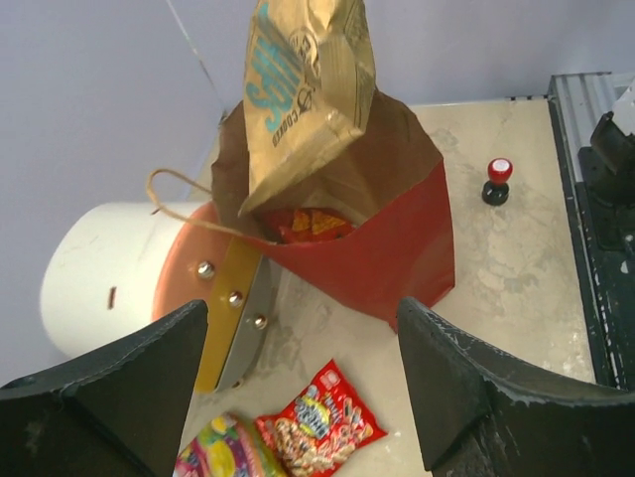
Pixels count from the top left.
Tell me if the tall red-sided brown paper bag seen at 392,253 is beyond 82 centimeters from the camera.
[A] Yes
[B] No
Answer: B
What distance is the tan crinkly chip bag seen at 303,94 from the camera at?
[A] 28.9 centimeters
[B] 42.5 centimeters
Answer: A
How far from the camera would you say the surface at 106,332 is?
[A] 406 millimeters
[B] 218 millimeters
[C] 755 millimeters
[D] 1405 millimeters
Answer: A
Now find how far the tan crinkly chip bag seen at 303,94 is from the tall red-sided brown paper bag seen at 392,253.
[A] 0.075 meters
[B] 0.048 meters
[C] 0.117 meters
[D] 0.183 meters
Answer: D
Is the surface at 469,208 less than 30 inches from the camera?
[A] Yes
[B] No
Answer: A
